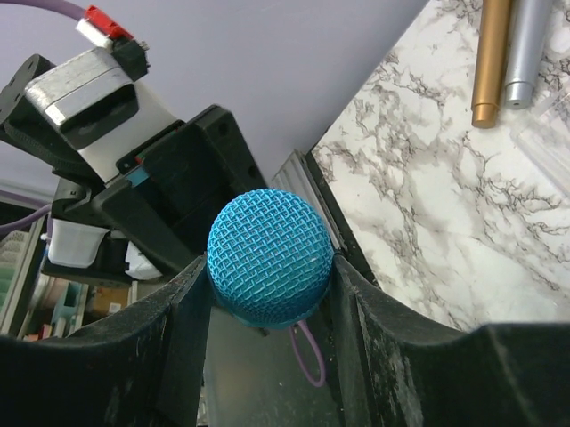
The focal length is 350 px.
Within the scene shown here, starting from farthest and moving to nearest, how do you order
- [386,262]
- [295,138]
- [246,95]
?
1. [295,138]
2. [246,95]
3. [386,262]

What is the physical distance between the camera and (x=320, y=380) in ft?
1.75

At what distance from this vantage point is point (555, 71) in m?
0.38

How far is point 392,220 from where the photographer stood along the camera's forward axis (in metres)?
0.51

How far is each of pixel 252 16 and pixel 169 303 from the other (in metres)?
0.58

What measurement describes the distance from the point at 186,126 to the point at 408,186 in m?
0.38

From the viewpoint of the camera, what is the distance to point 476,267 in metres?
0.40

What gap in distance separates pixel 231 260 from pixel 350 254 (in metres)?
0.45

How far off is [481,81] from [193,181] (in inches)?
15.05

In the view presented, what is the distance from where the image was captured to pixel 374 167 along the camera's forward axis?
0.57m

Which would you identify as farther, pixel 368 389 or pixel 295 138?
pixel 295 138

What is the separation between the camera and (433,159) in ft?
1.57

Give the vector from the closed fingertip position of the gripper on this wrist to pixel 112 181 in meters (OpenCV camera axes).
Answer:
(-0.092, -0.039, 0.046)

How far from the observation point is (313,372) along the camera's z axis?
549 mm

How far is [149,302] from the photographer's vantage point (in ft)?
0.31

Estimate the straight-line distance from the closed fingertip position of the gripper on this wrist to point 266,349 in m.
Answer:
0.56

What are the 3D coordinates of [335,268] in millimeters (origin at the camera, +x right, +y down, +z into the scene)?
(17, 19, 127)

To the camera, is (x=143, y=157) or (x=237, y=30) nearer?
(x=143, y=157)

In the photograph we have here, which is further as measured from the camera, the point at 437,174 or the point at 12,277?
the point at 12,277

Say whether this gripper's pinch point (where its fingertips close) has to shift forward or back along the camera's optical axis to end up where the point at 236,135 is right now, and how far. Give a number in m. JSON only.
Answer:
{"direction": "forward", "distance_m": 0.066}

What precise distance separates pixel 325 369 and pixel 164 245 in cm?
41.5

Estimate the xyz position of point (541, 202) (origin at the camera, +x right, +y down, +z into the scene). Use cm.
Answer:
(26.4, -1.4, 35.9)

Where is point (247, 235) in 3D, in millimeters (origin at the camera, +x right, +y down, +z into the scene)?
(-15, 7, 131)

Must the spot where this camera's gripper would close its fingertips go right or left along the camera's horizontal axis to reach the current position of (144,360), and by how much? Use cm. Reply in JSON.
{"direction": "left", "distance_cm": 2.2}

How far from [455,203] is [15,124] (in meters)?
0.44

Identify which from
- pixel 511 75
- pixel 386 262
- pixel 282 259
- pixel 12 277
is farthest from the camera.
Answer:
pixel 12 277

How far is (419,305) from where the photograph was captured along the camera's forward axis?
43.8 centimetres
